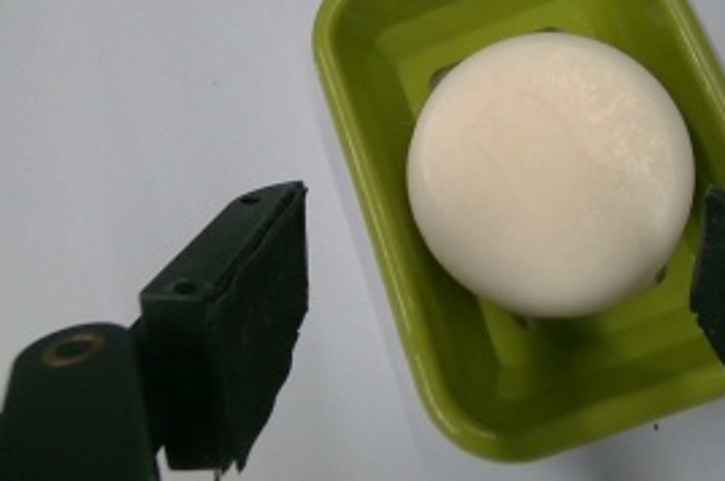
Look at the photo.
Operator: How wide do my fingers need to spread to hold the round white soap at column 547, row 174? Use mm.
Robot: That'd be about 62 mm.
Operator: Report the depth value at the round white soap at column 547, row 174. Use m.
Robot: Estimated at 0.125 m.
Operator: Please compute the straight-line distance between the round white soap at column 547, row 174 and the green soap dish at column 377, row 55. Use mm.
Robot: 69 mm
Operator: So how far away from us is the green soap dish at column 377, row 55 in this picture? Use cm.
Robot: That's 16.9 cm.
